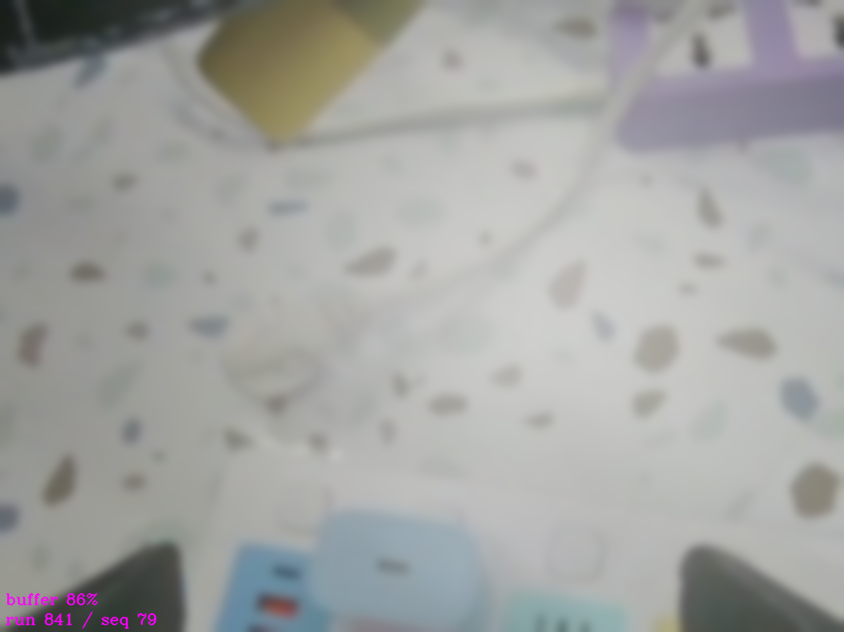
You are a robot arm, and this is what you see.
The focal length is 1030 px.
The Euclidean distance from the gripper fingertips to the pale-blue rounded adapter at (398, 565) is 11.0 centimeters.
